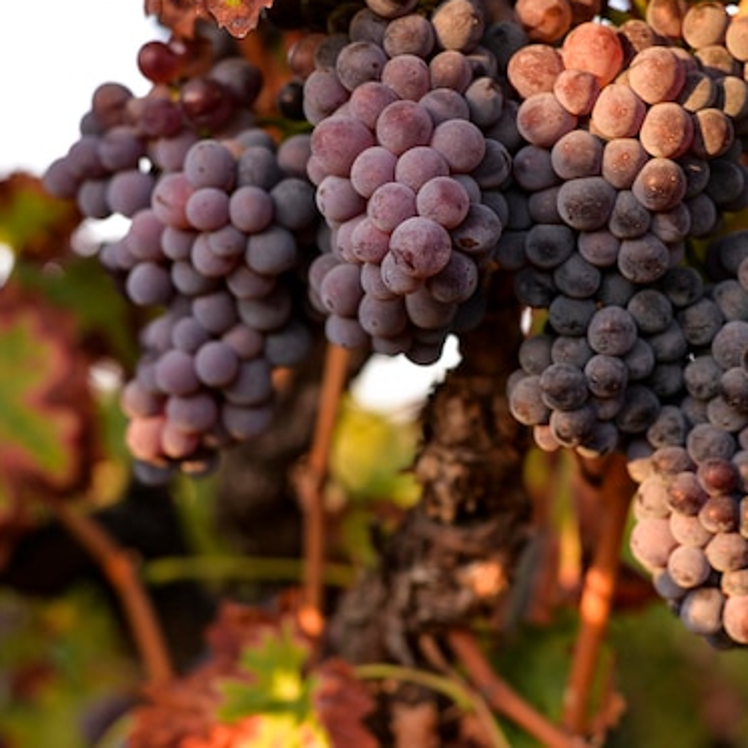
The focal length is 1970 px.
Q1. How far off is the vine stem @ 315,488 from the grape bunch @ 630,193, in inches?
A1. 9.1 inches.

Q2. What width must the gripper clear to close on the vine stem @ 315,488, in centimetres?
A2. 0.9 centimetres.

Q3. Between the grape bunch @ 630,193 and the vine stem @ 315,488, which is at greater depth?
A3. The vine stem.

